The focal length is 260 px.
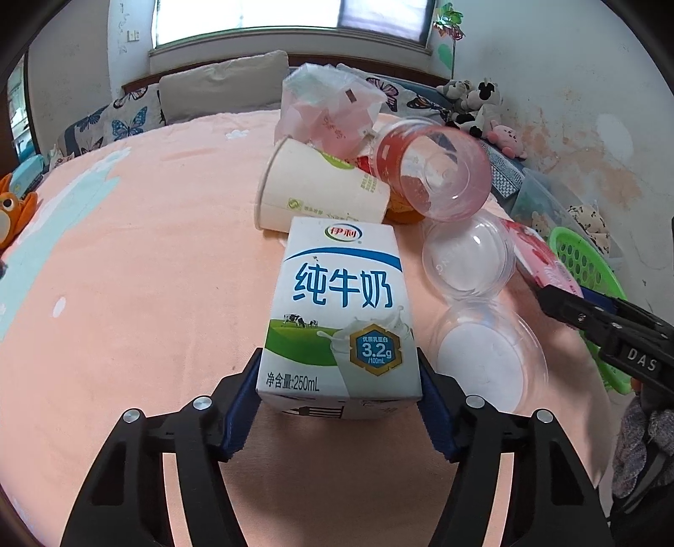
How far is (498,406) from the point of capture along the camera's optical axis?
0.423 feet

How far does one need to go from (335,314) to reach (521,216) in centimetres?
92.0

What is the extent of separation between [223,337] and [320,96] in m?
0.18

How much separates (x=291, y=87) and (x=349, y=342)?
16.5 centimetres

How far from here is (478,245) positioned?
15.2 cm

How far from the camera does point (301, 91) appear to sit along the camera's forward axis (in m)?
0.14

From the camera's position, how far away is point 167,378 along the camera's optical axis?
4.66 inches

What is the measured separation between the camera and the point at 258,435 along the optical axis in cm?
10.9

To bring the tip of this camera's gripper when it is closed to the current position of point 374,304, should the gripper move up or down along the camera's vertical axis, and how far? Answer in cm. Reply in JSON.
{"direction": "up", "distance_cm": 2.7}

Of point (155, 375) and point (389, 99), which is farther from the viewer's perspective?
point (389, 99)

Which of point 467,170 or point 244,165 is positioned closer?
point 467,170

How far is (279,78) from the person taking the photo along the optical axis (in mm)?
804

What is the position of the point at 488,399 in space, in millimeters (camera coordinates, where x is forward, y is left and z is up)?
(132, -95, -71)

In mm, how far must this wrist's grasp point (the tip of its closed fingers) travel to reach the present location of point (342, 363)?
36

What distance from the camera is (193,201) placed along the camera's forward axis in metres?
0.22

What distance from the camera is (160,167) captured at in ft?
0.87

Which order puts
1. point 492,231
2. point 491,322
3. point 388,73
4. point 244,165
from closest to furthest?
point 492,231 < point 491,322 < point 244,165 < point 388,73

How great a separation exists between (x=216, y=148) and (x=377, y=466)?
1.290 ft

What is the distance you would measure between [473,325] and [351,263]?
0.11m

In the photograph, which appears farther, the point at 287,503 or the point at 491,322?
the point at 491,322

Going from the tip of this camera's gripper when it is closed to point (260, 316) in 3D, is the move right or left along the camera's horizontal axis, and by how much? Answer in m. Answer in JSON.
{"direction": "left", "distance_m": 0.046}

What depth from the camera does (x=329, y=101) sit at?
0.16 m

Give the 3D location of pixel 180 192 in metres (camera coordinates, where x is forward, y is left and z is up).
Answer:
(0.228, 0.167, 0.100)

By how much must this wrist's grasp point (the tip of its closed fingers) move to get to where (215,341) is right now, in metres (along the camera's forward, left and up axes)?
(0.007, 0.071, 0.002)

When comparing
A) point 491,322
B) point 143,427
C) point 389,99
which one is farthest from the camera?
point 389,99

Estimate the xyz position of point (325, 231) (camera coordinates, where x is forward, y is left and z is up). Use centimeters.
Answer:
(14.4, 0.6, 3.1)

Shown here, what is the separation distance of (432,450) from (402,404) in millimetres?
52
